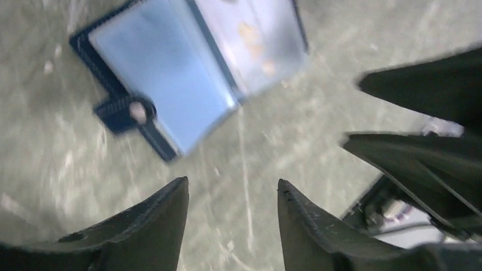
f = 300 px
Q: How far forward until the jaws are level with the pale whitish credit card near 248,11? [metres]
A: 0.120 metres.
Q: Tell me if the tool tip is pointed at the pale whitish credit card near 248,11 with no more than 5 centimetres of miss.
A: Yes.
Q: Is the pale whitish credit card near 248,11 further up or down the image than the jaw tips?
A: Up.
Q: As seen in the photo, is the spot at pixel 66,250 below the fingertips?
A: Yes.
